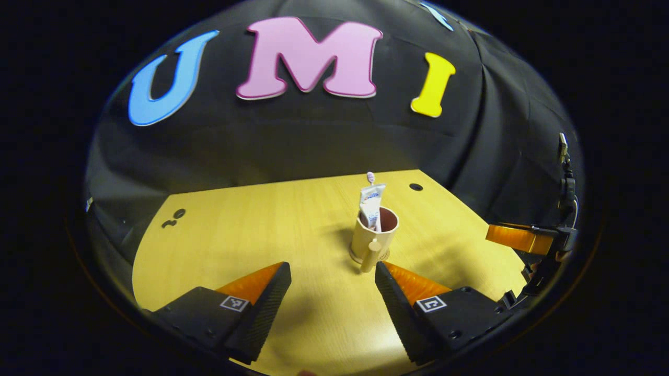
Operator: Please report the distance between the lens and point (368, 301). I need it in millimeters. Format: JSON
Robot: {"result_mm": 242}
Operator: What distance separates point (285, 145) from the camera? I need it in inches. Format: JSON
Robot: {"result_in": 16.5}
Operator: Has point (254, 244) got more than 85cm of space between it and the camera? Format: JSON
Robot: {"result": false}
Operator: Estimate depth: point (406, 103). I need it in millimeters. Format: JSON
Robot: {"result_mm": 390}
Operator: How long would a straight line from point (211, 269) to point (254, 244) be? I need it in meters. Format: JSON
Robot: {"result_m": 0.133}
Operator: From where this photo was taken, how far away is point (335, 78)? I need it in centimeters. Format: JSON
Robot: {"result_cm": 30.6}
